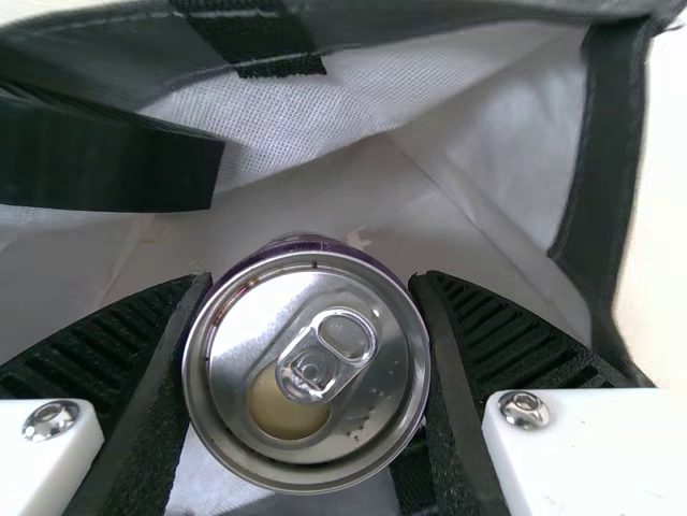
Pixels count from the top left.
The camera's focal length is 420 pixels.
How about the can at pixel (306,366), does it exceed 10 centimetres across? True or false?
false
